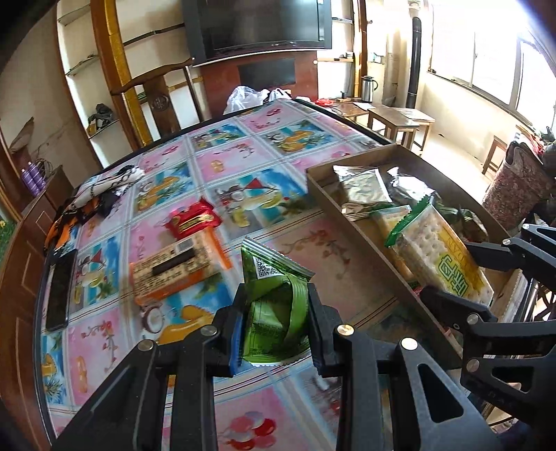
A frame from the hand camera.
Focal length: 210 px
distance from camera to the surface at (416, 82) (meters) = 1.666
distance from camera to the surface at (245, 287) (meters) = 0.098
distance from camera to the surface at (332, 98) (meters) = 1.862
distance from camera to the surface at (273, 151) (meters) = 0.394
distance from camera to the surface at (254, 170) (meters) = 0.355
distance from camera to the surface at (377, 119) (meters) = 1.293
